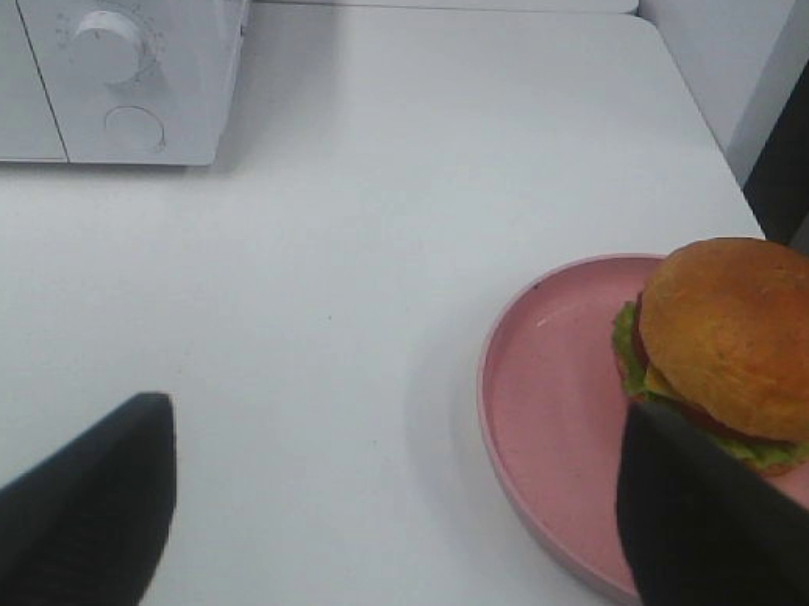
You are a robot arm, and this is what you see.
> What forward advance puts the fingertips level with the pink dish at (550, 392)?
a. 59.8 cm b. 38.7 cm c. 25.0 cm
c. 25.0 cm
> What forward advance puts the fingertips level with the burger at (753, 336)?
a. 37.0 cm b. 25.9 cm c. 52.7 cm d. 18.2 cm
d. 18.2 cm
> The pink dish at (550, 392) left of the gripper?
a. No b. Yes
a. No
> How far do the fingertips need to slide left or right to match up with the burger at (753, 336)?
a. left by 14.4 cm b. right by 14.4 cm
b. right by 14.4 cm
